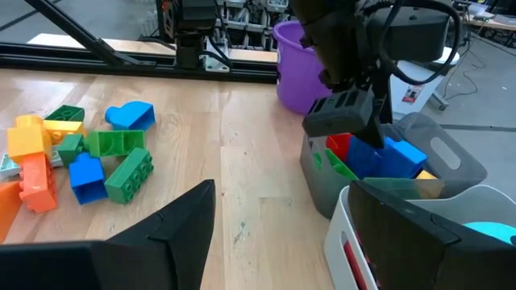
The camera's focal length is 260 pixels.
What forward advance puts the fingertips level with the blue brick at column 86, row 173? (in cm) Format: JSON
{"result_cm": 16}
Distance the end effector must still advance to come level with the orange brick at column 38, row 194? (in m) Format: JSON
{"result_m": 0.13}
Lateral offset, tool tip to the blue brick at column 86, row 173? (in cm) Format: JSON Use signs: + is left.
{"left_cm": 20}
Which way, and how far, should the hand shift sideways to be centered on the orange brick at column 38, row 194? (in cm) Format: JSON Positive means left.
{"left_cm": 23}
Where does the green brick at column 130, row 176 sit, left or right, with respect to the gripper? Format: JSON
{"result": "left"}
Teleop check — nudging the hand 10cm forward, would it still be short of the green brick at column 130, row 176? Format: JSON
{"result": true}
